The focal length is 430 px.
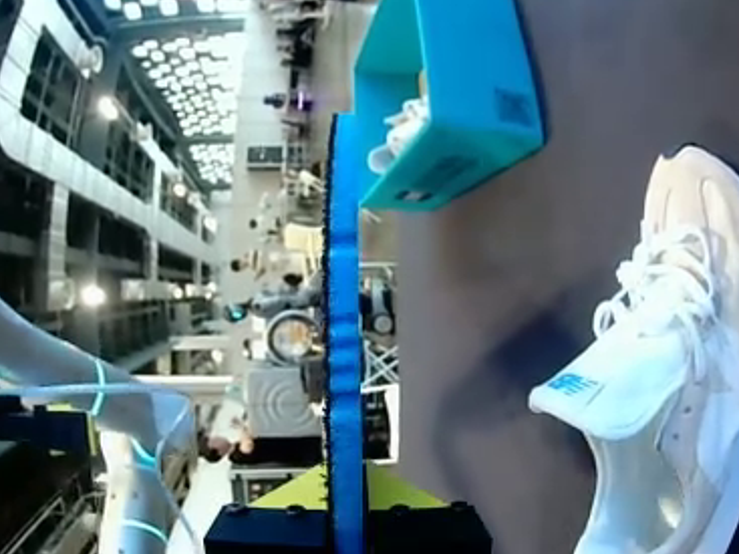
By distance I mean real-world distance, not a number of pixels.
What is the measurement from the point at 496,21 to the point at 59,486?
22.206 feet

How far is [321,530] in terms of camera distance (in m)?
0.07

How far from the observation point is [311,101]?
656.1cm

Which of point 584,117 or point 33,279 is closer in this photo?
point 584,117

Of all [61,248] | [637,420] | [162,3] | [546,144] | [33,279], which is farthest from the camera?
[162,3]

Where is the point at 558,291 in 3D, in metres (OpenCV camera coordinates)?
(0.203, 0.013, 0.424)

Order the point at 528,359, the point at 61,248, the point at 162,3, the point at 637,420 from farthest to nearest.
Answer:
the point at 162,3 → the point at 61,248 → the point at 528,359 → the point at 637,420

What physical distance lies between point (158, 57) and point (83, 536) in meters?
7.83

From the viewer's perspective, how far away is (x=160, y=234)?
6.68 meters

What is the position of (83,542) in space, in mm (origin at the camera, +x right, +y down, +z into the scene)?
(-4219, 3863, 4272)

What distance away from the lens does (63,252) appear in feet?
16.43

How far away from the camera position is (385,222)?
4.10 m

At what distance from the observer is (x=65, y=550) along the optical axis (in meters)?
3.81

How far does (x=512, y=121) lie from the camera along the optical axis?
423 millimetres

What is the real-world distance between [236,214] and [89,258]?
256.8cm

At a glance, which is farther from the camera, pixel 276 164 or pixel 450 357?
pixel 276 164

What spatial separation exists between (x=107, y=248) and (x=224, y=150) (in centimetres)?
265.6

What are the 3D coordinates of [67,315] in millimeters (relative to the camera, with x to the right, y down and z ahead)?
(-4568, 500, 5233)

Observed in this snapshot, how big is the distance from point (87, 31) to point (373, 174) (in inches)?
279.90

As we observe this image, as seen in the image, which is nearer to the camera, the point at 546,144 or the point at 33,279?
the point at 546,144

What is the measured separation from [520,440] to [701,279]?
0.36m

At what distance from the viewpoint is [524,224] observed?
0.49m

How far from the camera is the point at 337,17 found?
541.7 cm
